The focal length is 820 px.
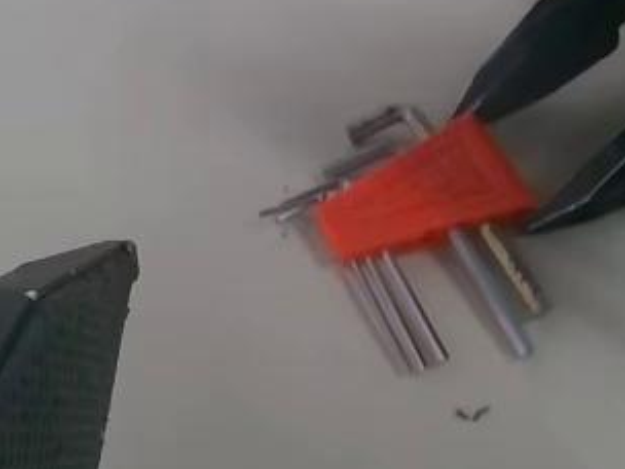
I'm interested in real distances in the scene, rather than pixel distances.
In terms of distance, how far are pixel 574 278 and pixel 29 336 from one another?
0.468 feet

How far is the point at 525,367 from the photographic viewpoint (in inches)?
6.87

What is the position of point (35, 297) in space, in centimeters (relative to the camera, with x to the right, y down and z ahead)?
(-2.5, 0.6, 7.5)

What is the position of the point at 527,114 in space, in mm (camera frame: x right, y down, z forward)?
(58, -32, 216)

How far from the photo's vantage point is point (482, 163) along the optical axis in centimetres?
19.7

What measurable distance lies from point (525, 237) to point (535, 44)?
48 millimetres

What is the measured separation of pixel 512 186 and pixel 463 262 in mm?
23

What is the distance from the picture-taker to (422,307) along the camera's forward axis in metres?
0.183

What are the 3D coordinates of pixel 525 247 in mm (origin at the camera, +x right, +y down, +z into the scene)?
(50, 3, 191)

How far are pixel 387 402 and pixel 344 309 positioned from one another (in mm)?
24

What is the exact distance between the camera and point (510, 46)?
200mm

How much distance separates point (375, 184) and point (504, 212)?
31 mm

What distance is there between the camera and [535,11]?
20.0 centimetres

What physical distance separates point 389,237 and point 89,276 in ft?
0.361

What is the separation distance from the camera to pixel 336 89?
220 millimetres

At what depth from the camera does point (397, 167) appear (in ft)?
0.648

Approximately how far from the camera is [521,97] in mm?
202

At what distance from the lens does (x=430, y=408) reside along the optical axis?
169mm
